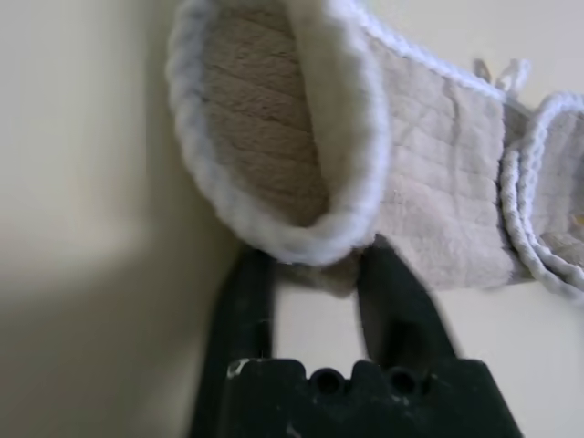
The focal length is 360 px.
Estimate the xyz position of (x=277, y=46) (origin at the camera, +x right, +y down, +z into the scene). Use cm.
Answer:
(-0.5, -5.8, 12.0)

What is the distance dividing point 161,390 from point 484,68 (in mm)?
246

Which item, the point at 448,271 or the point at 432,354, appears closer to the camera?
the point at 432,354

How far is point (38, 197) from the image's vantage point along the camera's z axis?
0.296 ft

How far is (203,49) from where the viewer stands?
109 millimetres

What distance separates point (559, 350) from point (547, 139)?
0.438 ft

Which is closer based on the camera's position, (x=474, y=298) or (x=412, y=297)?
(x=412, y=297)

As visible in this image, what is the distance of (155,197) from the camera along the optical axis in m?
0.106

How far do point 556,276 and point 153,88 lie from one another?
20.6 centimetres

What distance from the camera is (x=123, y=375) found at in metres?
0.095

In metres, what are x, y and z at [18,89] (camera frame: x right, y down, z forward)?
(-0.069, -0.033, 0.091)

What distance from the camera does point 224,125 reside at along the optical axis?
109 mm

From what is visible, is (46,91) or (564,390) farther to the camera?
(564,390)

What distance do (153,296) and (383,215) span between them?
8.0cm

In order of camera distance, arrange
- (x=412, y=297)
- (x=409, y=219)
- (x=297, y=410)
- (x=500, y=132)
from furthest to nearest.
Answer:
(x=500, y=132), (x=409, y=219), (x=412, y=297), (x=297, y=410)

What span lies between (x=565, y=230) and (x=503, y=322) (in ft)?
0.230

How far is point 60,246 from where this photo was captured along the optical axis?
91 millimetres

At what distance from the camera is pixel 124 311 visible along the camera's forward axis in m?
0.097

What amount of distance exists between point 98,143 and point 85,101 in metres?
0.012

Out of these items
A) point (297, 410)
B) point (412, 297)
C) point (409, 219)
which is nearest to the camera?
point (297, 410)

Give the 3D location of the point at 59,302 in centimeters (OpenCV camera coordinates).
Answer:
(-5.8, 2.0, 9.0)

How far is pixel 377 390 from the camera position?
2.42 inches

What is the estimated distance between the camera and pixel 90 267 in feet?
0.310
